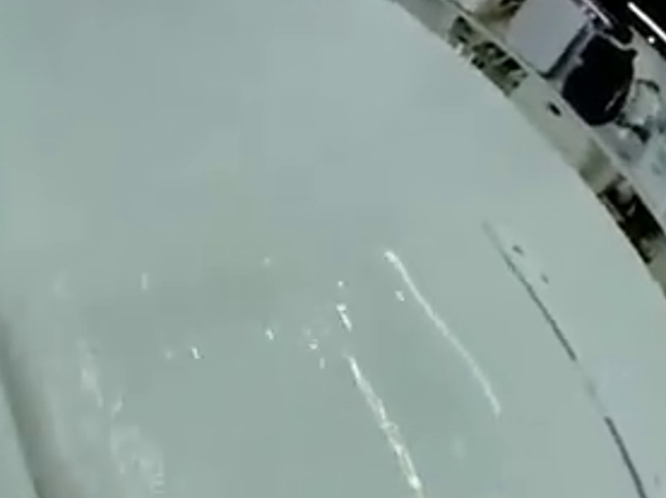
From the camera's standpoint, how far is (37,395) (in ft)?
0.437

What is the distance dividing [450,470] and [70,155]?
0.232m

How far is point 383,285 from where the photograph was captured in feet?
0.916

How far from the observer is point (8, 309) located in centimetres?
14.6

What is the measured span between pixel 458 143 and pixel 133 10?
1.166 feet

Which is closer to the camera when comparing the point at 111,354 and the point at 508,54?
the point at 111,354

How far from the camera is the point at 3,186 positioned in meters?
0.180

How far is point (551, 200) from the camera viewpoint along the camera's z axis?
650 mm

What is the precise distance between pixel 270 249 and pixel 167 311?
7.2cm

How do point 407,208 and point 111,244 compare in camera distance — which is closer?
point 111,244

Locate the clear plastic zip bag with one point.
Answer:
(191, 402)

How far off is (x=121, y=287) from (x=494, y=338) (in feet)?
0.770

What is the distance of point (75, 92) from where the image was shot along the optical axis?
0.819 ft

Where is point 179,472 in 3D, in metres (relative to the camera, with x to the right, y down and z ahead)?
(-0.047, 0.072, 0.145)

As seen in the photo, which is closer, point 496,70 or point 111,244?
point 111,244

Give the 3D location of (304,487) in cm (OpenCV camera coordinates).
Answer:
(-0.7, 8.5, 16.9)

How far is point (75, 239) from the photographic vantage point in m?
0.183

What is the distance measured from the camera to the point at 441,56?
2.923 feet
